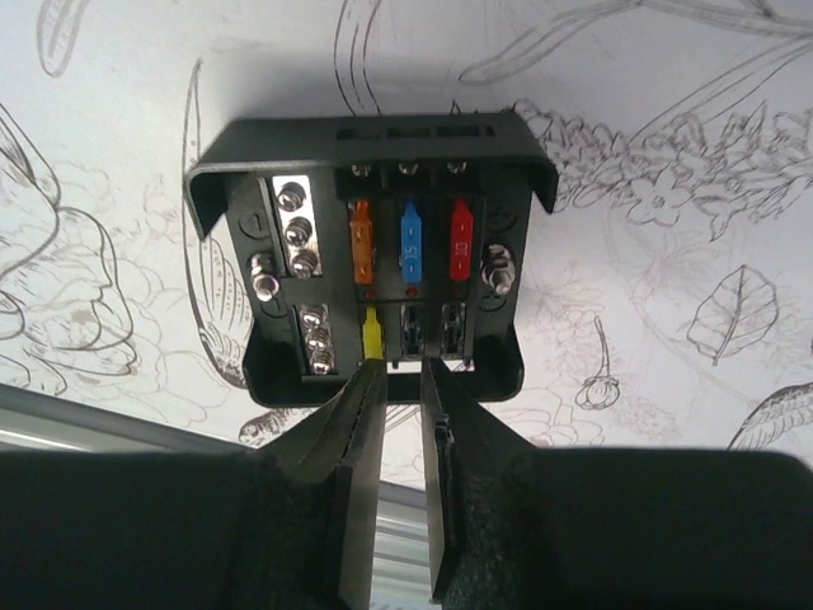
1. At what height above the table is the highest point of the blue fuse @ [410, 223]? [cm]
3.3 centimetres
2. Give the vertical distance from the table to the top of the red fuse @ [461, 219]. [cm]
3.2 centimetres
